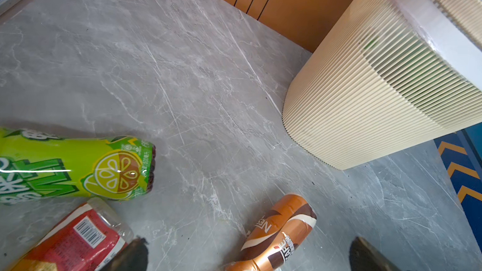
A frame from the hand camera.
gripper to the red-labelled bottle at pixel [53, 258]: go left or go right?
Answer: left
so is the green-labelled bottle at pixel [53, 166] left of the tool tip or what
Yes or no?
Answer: yes
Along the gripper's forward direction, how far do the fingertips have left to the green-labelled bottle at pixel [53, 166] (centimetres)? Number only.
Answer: 10.0
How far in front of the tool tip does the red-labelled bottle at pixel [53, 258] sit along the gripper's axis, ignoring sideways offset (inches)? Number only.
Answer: 1.9
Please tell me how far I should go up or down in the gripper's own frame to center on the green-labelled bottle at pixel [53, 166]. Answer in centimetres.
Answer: down 2.7
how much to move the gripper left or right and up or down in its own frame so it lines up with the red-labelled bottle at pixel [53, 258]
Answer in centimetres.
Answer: left 15.6, down 7.4
